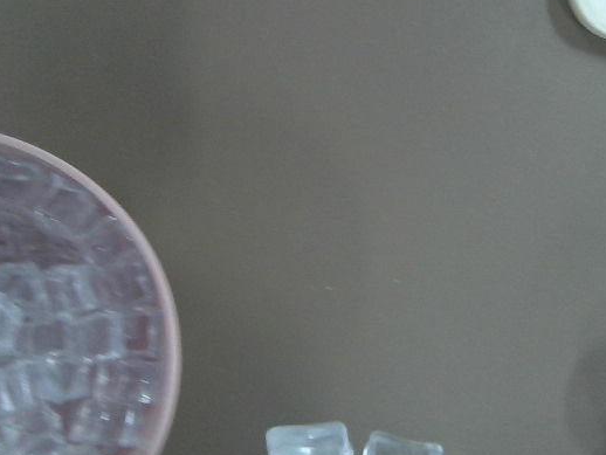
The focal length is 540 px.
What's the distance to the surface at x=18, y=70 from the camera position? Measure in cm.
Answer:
Around 30.5 centimeters.
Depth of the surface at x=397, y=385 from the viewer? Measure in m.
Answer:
The camera is 0.334 meters from the surface at x=397, y=385.
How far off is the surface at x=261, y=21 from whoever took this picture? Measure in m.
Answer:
Approximately 0.317 meters.
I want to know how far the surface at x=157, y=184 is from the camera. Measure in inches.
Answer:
Approximately 12.4 inches.
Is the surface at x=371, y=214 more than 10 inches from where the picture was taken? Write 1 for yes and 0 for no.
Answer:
1
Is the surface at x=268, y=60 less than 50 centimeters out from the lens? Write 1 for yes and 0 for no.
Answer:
1
